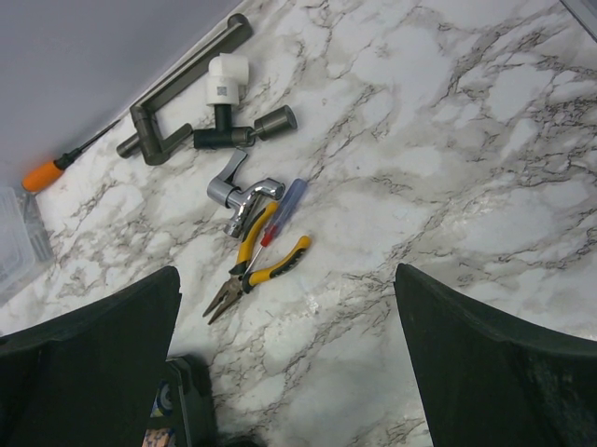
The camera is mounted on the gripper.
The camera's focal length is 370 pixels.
With 9 centimetres more along my pointing direction, would I still be short of the pliers? Yes or no? Answer: yes
Lateral offset direction of the pliers relative to the TCP: left or right? Answer: left
